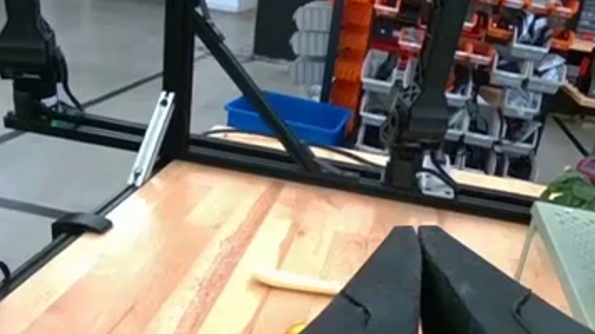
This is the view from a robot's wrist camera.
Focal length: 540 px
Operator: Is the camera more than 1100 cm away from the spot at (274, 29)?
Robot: no
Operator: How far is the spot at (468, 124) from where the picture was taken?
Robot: roughly 240.0 cm
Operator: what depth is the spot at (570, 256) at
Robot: roughly 40.9 cm
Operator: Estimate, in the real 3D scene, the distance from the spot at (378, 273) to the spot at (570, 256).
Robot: roughly 39.0 cm
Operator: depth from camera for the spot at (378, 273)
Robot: roughly 8.1 cm
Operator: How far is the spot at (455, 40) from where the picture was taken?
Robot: roughly 70.9 cm
